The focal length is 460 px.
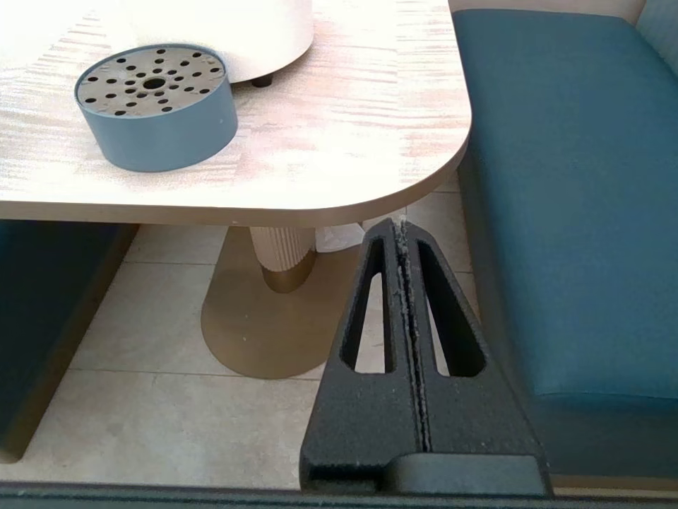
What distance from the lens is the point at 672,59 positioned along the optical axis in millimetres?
1088

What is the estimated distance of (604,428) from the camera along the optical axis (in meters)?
0.60

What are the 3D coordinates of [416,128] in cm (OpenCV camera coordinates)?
(6.8, -11.1, 39.9)

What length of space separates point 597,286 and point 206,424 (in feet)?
2.63

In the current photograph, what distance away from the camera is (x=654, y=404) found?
0.55m

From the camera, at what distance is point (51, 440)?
3.169 ft

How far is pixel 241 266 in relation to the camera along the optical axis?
125.9 cm

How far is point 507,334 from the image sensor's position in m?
0.68

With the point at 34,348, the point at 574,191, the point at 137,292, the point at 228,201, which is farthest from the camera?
the point at 137,292

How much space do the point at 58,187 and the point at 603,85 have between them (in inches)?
42.56

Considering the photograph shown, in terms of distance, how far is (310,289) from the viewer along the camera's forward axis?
3.932ft

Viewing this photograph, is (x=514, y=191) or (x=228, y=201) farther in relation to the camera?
(x=514, y=191)

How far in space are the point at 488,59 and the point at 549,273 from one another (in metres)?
0.66

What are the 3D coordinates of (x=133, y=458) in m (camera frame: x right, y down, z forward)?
(-0.420, 0.418, 0.937)

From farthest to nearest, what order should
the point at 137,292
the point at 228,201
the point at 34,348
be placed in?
the point at 137,292, the point at 34,348, the point at 228,201

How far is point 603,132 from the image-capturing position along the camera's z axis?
34.59 inches

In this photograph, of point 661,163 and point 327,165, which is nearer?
point 327,165

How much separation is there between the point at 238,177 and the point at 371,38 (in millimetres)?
269

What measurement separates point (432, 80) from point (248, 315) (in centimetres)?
83.6

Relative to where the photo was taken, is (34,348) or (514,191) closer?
(514,191)

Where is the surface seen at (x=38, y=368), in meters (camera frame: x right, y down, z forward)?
(-0.620, 0.235, 0.950)

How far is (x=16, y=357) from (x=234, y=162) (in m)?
0.78

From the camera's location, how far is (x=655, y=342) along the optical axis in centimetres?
57.6
